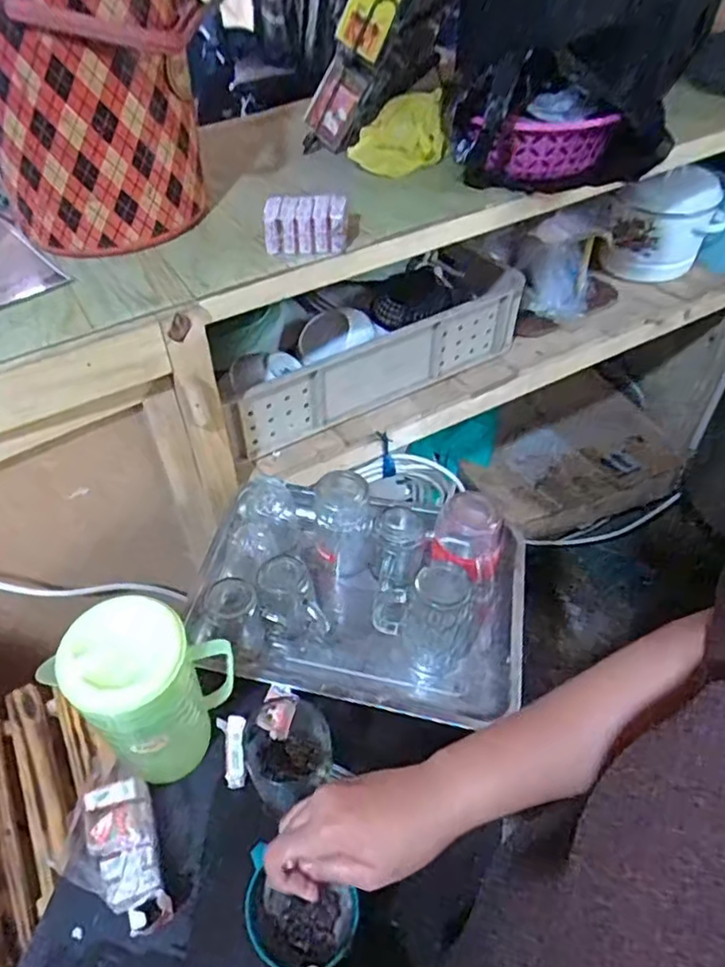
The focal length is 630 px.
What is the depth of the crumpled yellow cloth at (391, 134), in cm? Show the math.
Opposite edges: (347, 148), (446, 148)
Actual span ≈ 15.2 cm
Apparent span = 446 - 347 = 99 px
Depth = focal length * actual span / apparent span = 630 * 15.2 / 99 = 96.7 cm
